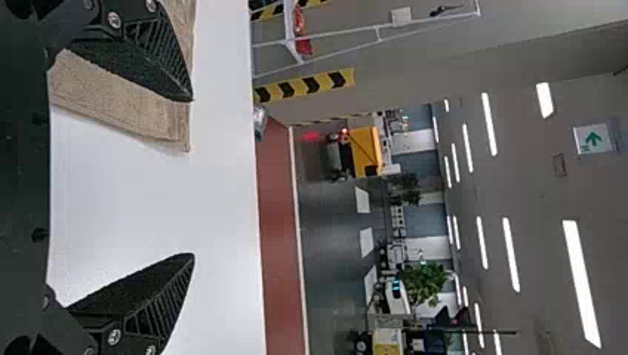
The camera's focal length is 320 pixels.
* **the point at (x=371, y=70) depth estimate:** 7.0 feet.
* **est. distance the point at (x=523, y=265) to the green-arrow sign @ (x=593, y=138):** 10.9 feet.
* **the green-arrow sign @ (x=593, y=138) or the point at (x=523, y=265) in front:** The green-arrow sign @ (x=593, y=138).
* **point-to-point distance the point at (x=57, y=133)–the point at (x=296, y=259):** 9.7 feet.
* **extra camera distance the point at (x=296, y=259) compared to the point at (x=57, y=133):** 9.3 feet.
